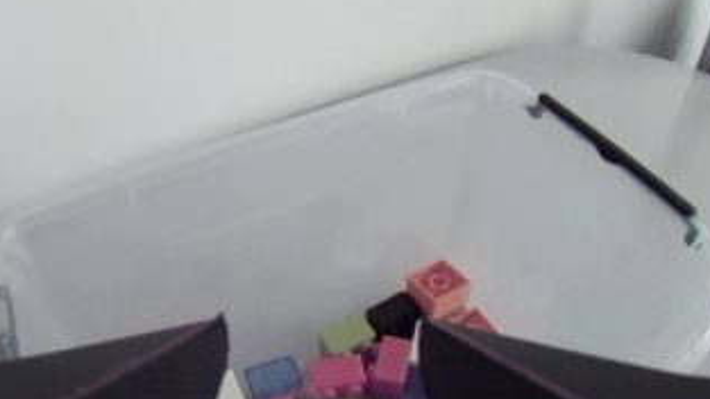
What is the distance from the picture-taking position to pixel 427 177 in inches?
11.81

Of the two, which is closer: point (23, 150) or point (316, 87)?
point (23, 150)

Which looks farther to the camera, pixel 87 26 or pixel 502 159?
pixel 87 26

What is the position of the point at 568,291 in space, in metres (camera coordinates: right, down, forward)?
(0.123, 0.053, 0.275)

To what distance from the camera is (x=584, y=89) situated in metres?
0.644

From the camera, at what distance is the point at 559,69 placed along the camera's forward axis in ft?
2.229

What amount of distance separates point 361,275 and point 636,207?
170 mm

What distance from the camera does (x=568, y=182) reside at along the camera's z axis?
10.11 inches

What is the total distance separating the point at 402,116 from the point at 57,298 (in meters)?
0.191

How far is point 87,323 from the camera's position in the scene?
0.721 ft

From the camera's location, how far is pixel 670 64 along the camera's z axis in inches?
29.17

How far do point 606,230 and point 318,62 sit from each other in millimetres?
386

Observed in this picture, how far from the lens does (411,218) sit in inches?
12.36

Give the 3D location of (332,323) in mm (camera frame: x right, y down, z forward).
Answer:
(-14, 81, 330)

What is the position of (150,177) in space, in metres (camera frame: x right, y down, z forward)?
(-0.086, -0.009, 0.205)

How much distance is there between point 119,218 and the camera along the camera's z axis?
0.203 metres

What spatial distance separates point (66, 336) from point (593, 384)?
0.226m

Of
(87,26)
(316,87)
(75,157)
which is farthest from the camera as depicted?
(316,87)

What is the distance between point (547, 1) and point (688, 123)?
28.9cm

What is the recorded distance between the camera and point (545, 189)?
0.892 feet

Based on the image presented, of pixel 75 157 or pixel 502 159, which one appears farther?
pixel 75 157

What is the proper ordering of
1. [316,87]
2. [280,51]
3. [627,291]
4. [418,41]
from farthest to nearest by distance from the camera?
[418,41] → [316,87] → [280,51] → [627,291]

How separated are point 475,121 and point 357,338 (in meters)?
0.152
